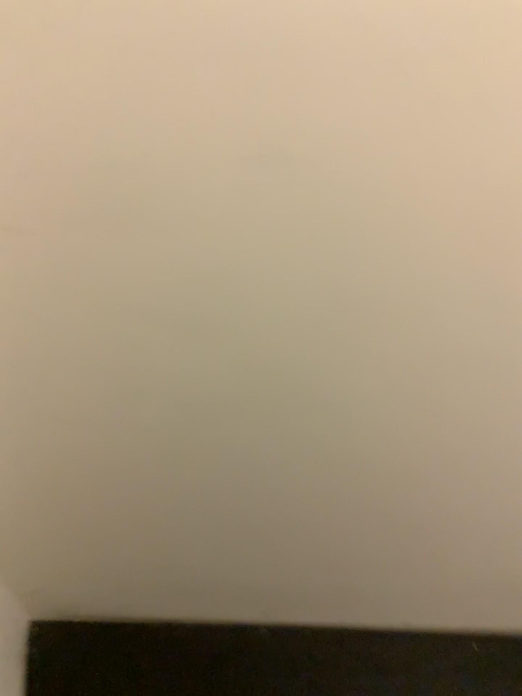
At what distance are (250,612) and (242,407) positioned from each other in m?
0.60

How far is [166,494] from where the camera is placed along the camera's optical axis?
101 centimetres

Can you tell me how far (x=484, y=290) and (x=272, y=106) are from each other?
333 mm

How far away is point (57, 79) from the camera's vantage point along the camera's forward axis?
1.96 ft

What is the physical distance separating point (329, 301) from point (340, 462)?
31 cm

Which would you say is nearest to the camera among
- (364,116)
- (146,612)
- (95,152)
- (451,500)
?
(364,116)

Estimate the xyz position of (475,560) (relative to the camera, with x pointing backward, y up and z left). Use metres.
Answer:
(-1.06, -0.40, -0.39)

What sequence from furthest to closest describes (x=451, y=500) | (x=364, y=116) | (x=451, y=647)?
(x=451, y=647)
(x=451, y=500)
(x=364, y=116)

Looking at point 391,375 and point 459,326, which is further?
point 391,375

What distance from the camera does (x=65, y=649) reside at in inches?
49.6

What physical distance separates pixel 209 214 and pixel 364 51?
0.78 ft

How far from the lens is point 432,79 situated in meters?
0.57

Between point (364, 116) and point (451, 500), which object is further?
point (451, 500)

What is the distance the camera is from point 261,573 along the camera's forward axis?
1.15 metres

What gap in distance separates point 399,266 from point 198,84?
12.0 inches

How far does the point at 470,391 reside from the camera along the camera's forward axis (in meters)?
0.81

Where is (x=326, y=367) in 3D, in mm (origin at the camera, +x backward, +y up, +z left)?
(-805, -36, -91)

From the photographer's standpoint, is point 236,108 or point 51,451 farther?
point 51,451

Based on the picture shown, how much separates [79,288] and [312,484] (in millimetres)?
489

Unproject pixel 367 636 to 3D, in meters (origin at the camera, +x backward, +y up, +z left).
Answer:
(-1.21, -0.61, -0.22)

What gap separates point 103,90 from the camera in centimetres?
60

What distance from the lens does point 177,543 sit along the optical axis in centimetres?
111

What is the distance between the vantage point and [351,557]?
109 centimetres
